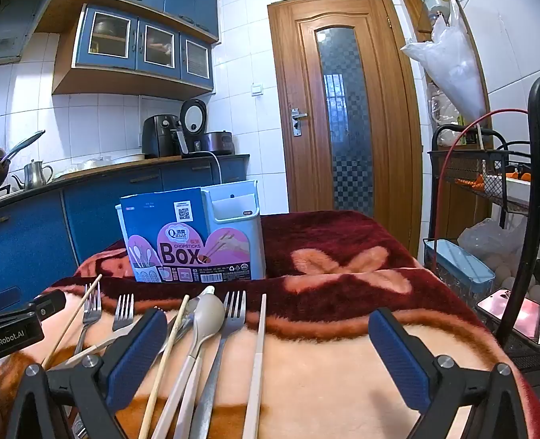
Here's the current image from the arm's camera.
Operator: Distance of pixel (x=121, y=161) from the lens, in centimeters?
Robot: 102.4
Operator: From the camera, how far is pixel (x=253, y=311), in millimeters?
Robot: 215
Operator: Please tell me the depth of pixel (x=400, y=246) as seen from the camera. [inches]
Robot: 13.0
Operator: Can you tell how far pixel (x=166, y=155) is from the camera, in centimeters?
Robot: 121.6
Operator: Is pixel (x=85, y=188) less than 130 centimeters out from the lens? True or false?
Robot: True.
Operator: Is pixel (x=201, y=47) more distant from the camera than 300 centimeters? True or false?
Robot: False.
